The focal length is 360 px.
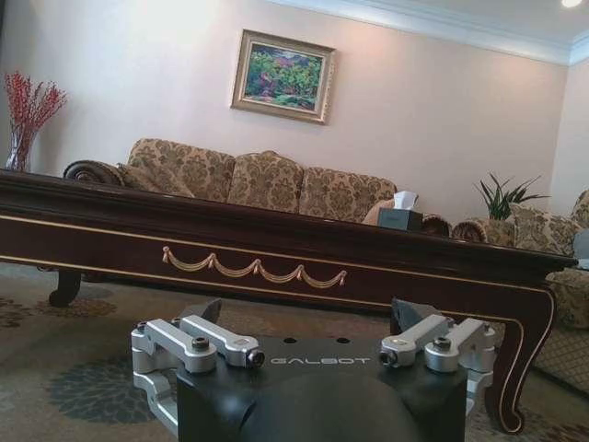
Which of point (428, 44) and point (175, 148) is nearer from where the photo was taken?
point (175, 148)

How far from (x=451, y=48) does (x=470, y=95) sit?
0.443 m

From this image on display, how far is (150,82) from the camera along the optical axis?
284.2 cm

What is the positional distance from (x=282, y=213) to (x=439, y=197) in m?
2.622

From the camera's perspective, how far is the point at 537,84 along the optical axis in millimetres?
3222

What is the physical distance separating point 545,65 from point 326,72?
2034mm

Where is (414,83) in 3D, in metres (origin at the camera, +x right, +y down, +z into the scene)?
(1.072, -1.202, 3.087)

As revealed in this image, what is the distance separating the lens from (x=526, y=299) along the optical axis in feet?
3.163

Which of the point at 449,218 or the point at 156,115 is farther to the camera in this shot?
the point at 449,218

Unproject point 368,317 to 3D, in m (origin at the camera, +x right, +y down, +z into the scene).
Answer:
(0.458, 0.551, 2.098)

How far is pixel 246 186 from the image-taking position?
2632mm

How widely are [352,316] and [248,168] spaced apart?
1.295 m

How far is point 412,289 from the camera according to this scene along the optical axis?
3.037 ft

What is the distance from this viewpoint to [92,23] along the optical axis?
2.783 metres

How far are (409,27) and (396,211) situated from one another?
8.303 feet

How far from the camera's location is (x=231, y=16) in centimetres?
290.5

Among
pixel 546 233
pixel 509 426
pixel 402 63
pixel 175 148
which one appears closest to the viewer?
pixel 509 426

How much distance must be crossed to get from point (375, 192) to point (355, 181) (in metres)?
0.175

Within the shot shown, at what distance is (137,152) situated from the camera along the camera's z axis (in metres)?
2.554

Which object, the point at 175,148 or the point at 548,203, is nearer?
the point at 175,148

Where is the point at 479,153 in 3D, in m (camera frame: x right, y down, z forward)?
(1.661, -0.611, 3.147)

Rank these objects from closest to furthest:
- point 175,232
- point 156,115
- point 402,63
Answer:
point 175,232 < point 156,115 < point 402,63

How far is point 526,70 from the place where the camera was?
3.212m
